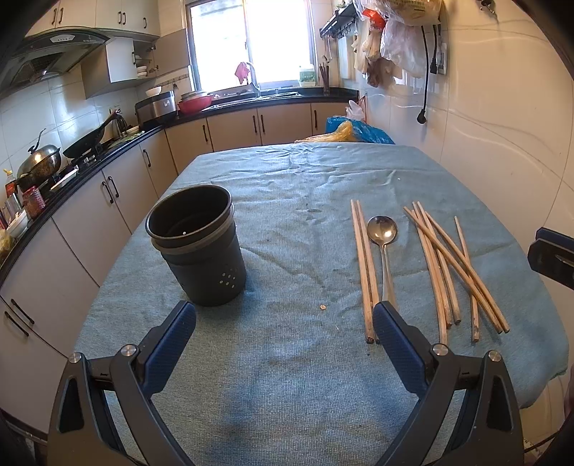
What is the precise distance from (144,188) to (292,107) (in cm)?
111.8

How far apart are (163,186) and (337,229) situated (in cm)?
151.1

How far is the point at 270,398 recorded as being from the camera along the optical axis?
0.446 ft

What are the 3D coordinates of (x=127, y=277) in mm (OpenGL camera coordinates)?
(-223, -61, -245)

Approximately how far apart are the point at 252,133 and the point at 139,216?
951 mm

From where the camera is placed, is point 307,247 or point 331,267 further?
point 307,247

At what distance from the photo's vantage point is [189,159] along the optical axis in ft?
5.081

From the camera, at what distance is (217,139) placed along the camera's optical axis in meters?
1.467

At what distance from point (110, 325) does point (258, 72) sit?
220.3 cm

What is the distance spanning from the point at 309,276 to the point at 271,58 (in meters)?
2.159

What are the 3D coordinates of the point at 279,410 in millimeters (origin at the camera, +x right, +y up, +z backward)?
(-6, -135, -127)

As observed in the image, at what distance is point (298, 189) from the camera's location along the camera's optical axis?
1.296 feet

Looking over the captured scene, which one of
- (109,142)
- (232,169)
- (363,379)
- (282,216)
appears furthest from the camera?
(109,142)

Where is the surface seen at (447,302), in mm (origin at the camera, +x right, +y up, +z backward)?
(172, -73, -181)

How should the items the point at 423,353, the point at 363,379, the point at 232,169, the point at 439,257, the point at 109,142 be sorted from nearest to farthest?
the point at 423,353 → the point at 363,379 → the point at 439,257 → the point at 232,169 → the point at 109,142

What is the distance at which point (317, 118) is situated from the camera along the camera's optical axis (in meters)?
1.391

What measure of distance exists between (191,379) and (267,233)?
8.19 inches

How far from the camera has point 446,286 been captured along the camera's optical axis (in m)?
0.202

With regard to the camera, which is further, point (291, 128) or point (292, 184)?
point (291, 128)

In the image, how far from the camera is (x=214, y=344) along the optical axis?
0.179 metres

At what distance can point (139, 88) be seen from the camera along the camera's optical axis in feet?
4.901

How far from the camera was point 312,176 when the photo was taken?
43.6 cm

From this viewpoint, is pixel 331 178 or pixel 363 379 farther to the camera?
pixel 331 178
